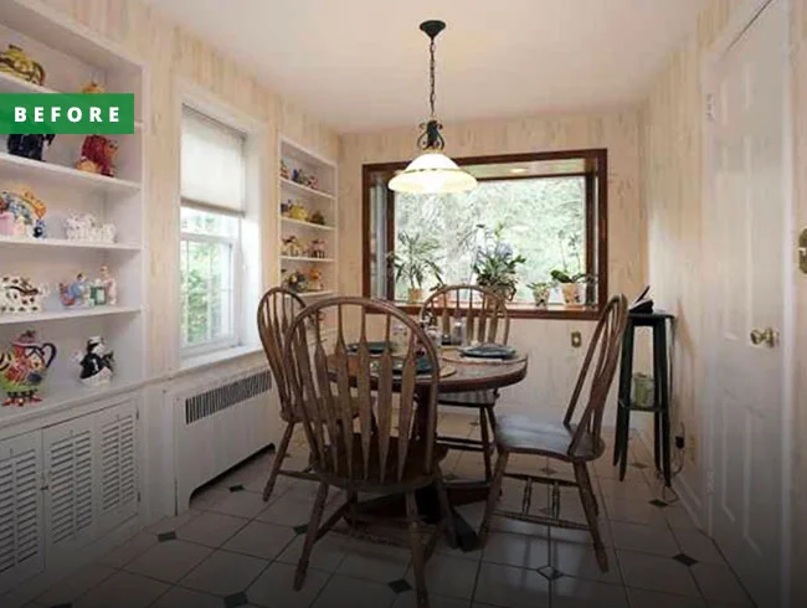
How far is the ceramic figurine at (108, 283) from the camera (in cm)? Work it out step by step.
Edge pixels: (104, 265), (113, 305)
Physical span ≈ 18.1 cm
Span in pixels = √((113 - 104)² + (305 - 265)²) = 41 px
Focal length ≈ 510 px
Depth = focal length × physical span / span in pixels = 510 × 18.1 / 41 = 225.1 cm
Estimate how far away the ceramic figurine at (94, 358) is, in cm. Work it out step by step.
Edge pixels: (96, 336), (96, 385)
Physical span ≈ 20.9 cm
Span in pixels = 385 - 336 = 49 px
Depth = focal length × physical span / span in pixels = 510 × 20.9 / 49 = 217.5 cm
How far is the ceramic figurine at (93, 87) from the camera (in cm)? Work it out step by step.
Edge pixels: (81, 91), (105, 91)
Physical span ≈ 10.1 cm
Span in pixels = 105 - 81 = 24 px
Depth = focal length × physical span / span in pixels = 510 × 10.1 / 24 = 214.6 cm
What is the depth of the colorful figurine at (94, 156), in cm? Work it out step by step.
Edge pixels: (77, 160), (115, 169)
Physical span ≈ 16.4 cm
Span in pixels = √((115 - 77)² + (169 - 160)²) = 39 px
Depth = focal length × physical span / span in pixels = 510 × 16.4 / 39 = 214.5 cm
